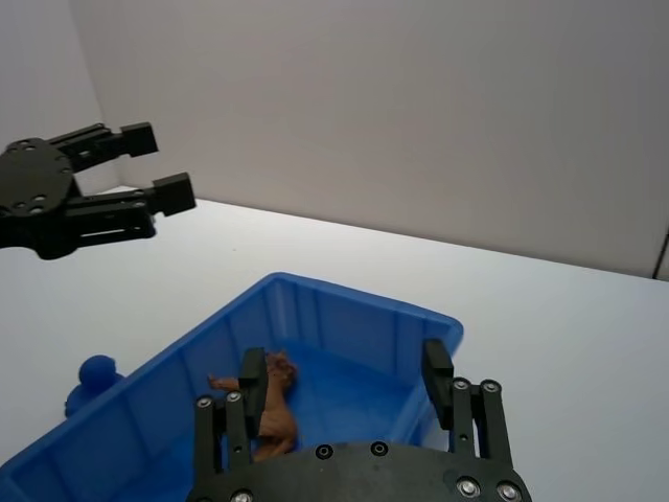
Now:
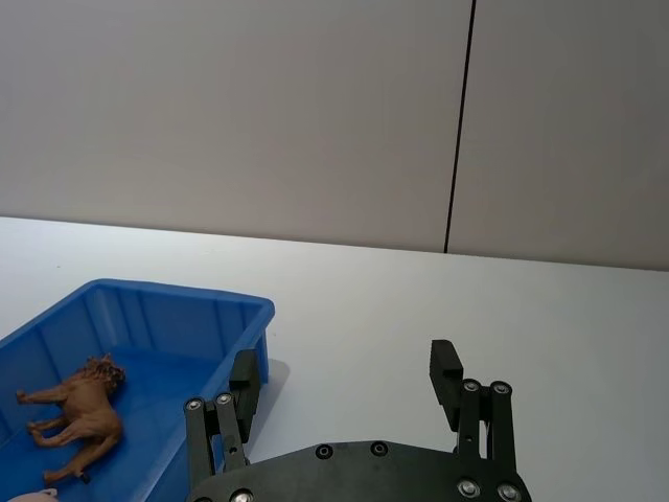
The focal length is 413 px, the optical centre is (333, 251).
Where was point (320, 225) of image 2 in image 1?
[494, 230]
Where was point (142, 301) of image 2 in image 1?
[317, 300]
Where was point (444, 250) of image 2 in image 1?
[653, 275]
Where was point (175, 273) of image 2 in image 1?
[338, 268]
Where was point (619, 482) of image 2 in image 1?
out of view
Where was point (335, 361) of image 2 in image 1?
[521, 398]
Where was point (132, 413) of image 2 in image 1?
[303, 416]
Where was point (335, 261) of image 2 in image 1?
[511, 274]
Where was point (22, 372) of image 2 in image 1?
[212, 358]
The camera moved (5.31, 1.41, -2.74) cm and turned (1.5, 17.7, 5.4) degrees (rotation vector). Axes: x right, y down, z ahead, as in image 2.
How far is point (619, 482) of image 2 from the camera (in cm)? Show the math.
Same point in image 1: out of view, so can't triangulate
Depth ≈ 26.8 cm
